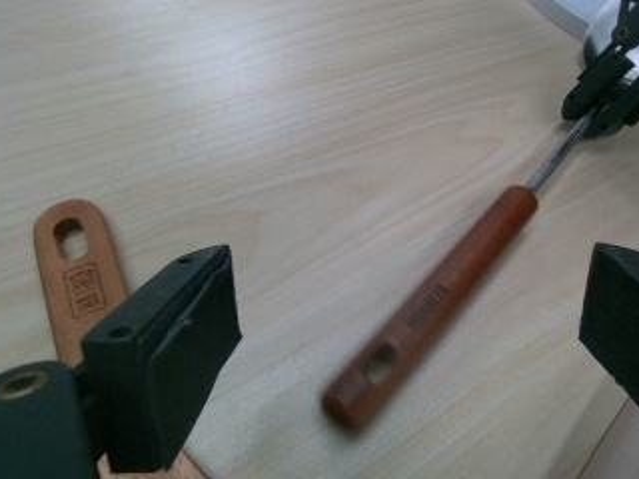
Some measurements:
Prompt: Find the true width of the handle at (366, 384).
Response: 1.7 centimeters

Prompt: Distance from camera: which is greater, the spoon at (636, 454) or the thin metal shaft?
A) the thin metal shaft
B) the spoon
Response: A

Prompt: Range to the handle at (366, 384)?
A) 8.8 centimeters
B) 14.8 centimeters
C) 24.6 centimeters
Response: B

